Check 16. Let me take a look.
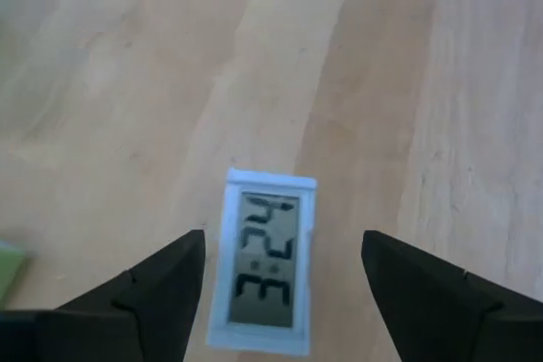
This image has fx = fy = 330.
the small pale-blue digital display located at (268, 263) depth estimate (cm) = 11
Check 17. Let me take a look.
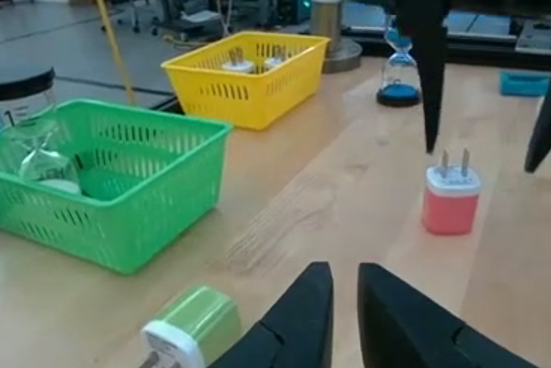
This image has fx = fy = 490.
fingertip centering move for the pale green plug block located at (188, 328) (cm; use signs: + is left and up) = (+5, -6)
